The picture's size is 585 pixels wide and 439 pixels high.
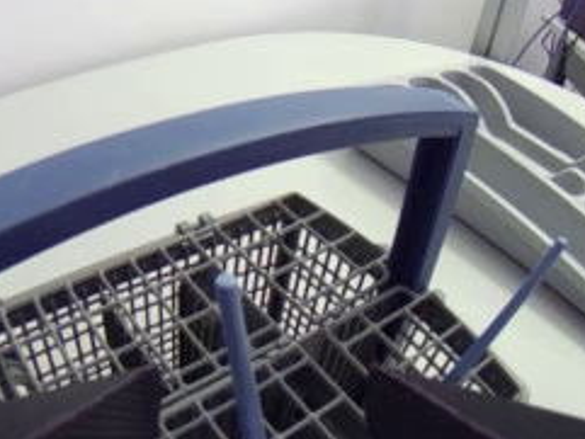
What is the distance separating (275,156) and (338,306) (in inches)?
4.10

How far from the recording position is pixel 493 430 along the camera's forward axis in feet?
0.199

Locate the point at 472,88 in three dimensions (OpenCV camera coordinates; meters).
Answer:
(0.218, -0.161, 0.633)

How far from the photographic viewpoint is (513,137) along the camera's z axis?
611 mm

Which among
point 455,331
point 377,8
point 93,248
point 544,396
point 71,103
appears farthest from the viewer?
point 377,8

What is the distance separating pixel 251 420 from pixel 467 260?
0.350 meters

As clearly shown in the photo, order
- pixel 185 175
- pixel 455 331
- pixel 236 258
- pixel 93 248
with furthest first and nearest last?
pixel 93 248
pixel 236 258
pixel 455 331
pixel 185 175

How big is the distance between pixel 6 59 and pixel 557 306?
0.616 m

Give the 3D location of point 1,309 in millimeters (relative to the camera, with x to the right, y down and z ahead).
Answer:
(-108, 32, 183)

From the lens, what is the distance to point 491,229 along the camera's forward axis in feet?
1.483

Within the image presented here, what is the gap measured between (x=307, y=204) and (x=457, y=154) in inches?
3.85

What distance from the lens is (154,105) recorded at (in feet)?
1.868

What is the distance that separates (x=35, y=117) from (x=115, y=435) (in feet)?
1.716

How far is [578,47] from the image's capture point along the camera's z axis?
1164 millimetres

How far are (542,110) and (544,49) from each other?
0.841 meters

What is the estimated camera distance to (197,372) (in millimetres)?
180

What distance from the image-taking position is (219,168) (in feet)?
0.359

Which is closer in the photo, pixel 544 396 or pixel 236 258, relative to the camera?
pixel 236 258

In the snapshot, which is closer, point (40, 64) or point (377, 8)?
point (40, 64)

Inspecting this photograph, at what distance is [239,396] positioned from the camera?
121 millimetres

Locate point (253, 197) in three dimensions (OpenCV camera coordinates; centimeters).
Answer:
(-3.3, -1.9, 46.3)

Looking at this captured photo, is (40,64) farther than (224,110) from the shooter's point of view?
Yes

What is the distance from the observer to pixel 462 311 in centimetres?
39.2
